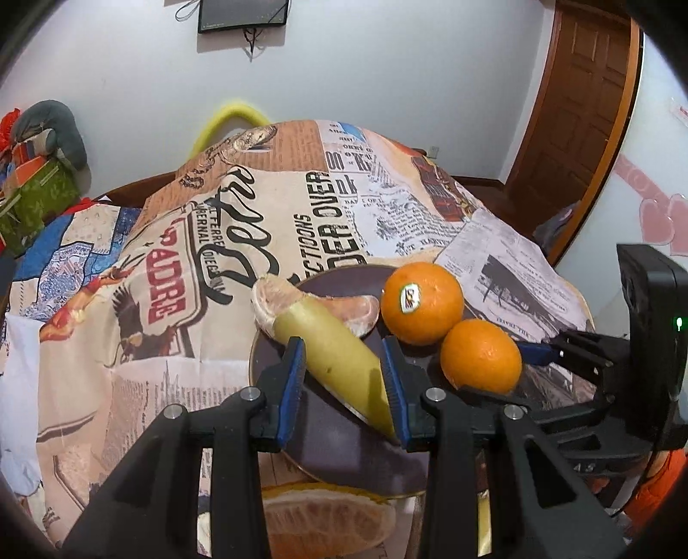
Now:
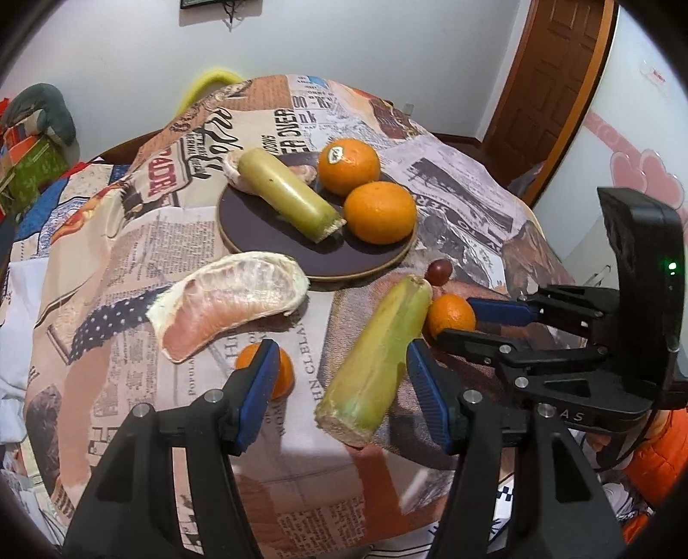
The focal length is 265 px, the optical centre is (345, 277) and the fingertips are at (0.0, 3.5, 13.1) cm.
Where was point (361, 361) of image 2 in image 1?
out of view
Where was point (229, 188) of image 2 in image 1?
[263, 336]
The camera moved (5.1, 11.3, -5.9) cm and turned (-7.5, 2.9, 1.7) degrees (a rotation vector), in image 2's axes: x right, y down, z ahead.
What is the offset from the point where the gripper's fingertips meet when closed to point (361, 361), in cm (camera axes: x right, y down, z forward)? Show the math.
Same point in image 1: out of view, so can't triangulate
Depth by eye ≈ 13.6 cm
Right of the camera ≈ 0.9 cm
Down from the camera ≈ 4.5 cm
From the fingertips = (right, down, depth) − fingertips = (0.9, 4.5, 13.6) − (0.0, 3.5, 13.1) = (0.9, 1.0, 0.5) cm
Between the fingers? maybe
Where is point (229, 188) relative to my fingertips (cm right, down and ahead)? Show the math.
Same point in image 1: (263, 336)
Lens distortion: too large to triangulate
Depth by eye ≈ 24.4 cm
Right of the camera ≈ -11.9 cm
Down from the camera ≈ -9.1 cm
From the fingertips = (right, down, depth) − fingertips = (-11.9, -9.1, 24.4) − (0.0, 3.5, 13.1) = (-11.9, -12.6, 11.3) cm
Between the fingers? no
